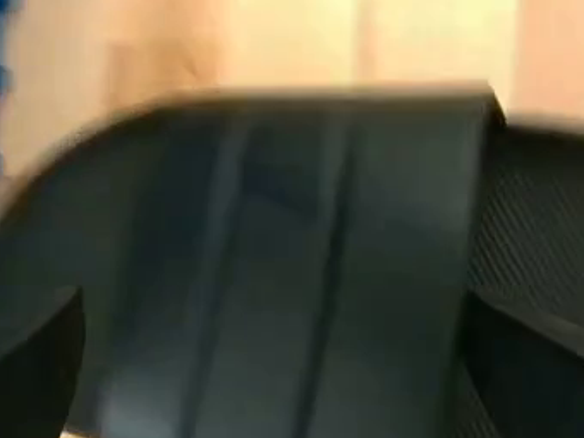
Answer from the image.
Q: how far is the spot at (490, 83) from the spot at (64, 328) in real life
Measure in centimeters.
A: 14.6 centimeters or so.
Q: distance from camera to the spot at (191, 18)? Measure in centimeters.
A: The camera is 19.5 centimeters from the spot at (191, 18).
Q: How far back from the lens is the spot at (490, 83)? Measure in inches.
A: It's roughly 7.0 inches from the lens.
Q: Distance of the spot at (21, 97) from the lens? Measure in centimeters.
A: Looks like 19.9 centimeters.
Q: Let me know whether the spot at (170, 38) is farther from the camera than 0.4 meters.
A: no
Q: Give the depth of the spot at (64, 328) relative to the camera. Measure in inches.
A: Depth: 3.5 inches.
